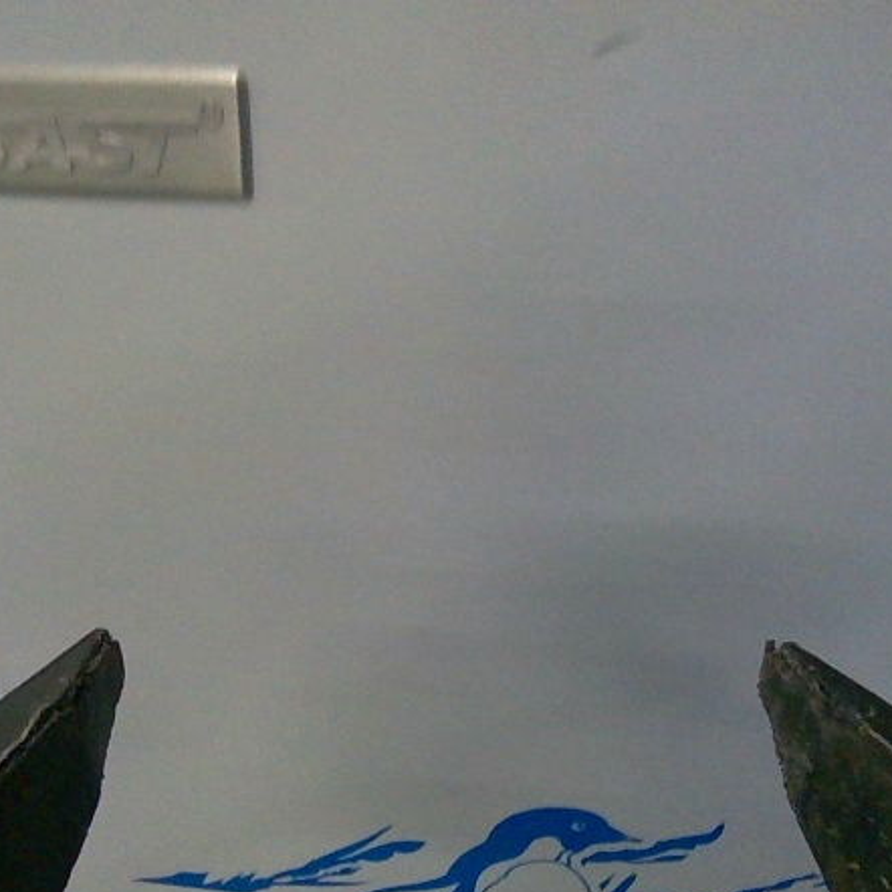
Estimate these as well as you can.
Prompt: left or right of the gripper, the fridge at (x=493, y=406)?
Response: right

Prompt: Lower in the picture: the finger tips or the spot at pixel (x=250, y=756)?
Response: the spot at pixel (x=250, y=756)

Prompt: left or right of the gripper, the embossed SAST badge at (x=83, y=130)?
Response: left

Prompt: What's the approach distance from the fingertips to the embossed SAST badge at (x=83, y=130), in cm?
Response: roughly 12.9 cm

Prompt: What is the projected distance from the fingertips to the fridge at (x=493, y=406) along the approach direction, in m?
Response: roughly 0.116 m

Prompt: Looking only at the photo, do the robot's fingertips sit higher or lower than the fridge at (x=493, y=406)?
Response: lower

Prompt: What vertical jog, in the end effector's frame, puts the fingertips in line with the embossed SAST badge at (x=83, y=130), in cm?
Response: up: 5.0 cm

